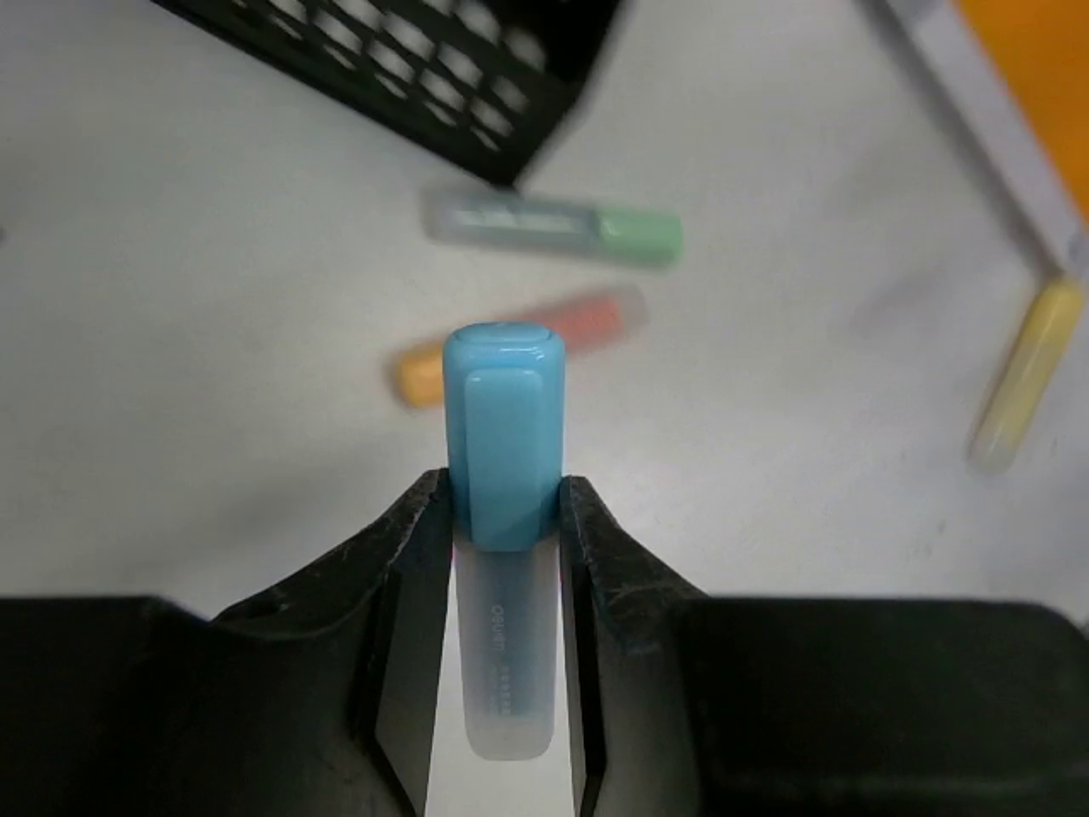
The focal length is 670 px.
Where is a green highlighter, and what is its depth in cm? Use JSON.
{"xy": [463, 217], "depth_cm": 29.9}
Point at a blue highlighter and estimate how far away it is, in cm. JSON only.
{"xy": [501, 366], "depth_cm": 12.2}
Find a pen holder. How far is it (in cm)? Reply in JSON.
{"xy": [473, 80], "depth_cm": 23.9}
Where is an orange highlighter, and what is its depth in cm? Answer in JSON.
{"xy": [596, 319], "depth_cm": 31.8}
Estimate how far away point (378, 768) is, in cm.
7.5
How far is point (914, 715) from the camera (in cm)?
3.0
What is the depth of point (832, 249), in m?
0.364
